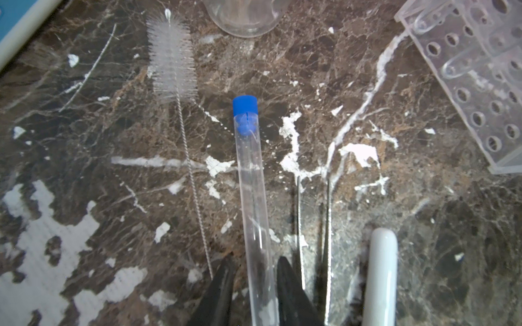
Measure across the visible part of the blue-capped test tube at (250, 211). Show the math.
Actual span ≈ 1.5 cm
Edges: (242, 212), (266, 210)
Span in pixels = sqrt((266 - 242)^2 + (212 - 210)^2) = 24 px
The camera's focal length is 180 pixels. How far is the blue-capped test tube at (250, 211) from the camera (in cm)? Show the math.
Distance from the camera = focal length * actual span / span in pixels = 180 * 1.5 / 24 = 11.2 cm
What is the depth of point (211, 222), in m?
0.111
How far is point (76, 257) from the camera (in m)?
0.103
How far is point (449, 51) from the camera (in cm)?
12.9
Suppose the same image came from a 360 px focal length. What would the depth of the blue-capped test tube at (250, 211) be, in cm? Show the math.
Distance from the camera = focal length * actual span / span in pixels = 360 * 1.5 / 24 = 22.5 cm
